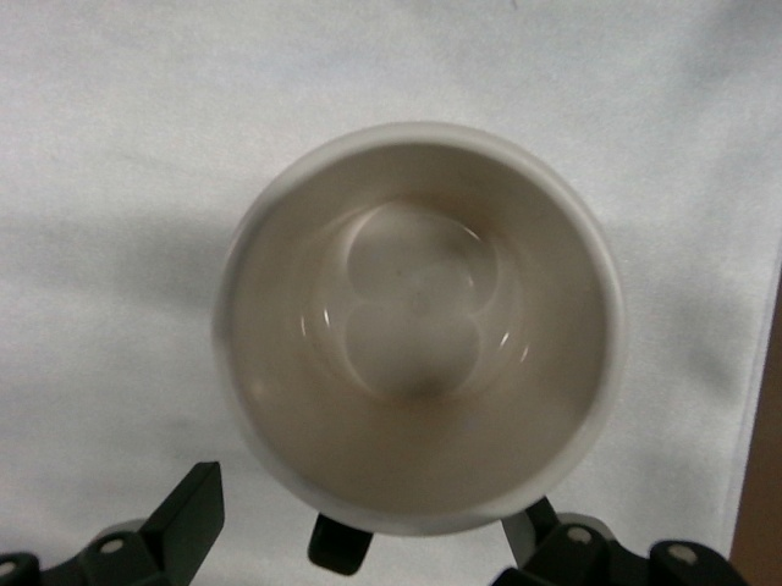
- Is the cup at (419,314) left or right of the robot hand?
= right
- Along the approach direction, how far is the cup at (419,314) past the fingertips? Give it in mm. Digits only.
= 22
